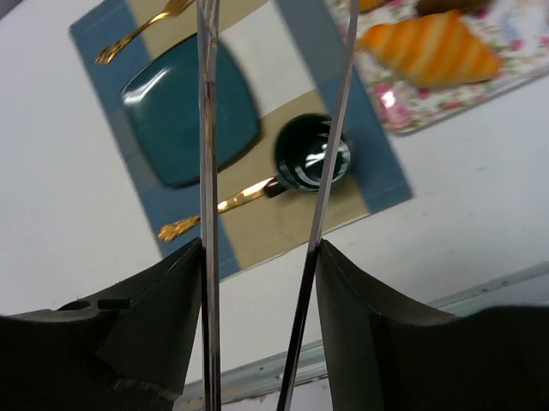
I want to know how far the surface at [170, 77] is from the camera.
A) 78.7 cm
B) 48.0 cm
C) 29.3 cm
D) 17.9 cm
B)

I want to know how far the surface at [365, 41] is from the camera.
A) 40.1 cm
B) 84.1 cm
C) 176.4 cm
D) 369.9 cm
A)

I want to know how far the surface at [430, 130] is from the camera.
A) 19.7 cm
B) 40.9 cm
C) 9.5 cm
B)

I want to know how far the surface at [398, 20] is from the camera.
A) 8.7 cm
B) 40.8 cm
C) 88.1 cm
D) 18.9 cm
B)

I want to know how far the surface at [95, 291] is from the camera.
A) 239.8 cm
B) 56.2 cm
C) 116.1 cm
B)

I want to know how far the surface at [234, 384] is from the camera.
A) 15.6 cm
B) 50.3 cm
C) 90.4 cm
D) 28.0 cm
B)

